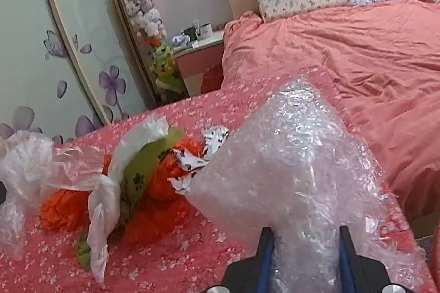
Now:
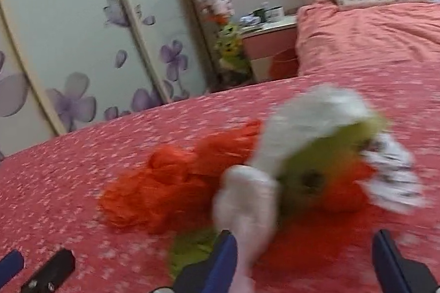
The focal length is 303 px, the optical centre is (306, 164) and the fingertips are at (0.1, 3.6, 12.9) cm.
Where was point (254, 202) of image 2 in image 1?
[105, 197]
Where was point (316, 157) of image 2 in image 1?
[138, 165]
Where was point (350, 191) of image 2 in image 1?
[164, 185]
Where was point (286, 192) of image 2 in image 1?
[126, 189]
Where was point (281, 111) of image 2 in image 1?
[126, 136]
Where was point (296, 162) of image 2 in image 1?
[128, 169]
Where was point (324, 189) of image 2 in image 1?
[146, 185]
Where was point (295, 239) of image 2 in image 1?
[138, 221]
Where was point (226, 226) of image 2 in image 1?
[91, 215]
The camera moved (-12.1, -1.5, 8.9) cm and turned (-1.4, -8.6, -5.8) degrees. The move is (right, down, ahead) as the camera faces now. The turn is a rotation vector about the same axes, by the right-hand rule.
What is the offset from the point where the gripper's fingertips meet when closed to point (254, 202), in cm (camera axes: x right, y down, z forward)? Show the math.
In image 1: (105, 197)
Lens distortion: too large to triangulate
Estimated depth ≈ 16.7 cm
Right of the camera = (x - centre x) · depth / focal length = (254 - 306) · 16.7 / 303 = -2.9 cm
Down from the camera = (y - centre y) · depth / focal length = (202 - 164) · 16.7 / 303 = 2.1 cm
From the fingertips = (right, down, depth) - fingertips = (-2.9, 2.1, 16.7) - (0.1, 3.6, 12.9) = (-3.0, -1.5, 3.8) cm
Would the fingertips close on that exact spot? no
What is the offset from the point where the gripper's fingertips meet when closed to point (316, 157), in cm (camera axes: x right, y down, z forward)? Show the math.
In image 1: (138, 165)
Lens distortion: too large to triangulate
Estimated depth ≈ 18.1 cm
Right of the camera = (x - centre x) · depth / focal length = (316 - 306) · 18.1 / 303 = 0.6 cm
Down from the camera = (y - centre y) · depth / focal length = (157 - 164) · 18.1 / 303 = -0.4 cm
From the fingertips = (right, down, depth) - fingertips = (0.6, -0.4, 18.1) - (0.1, 3.6, 12.9) = (0.5, -4.0, 5.2) cm
Would the fingertips close on that exact spot? no
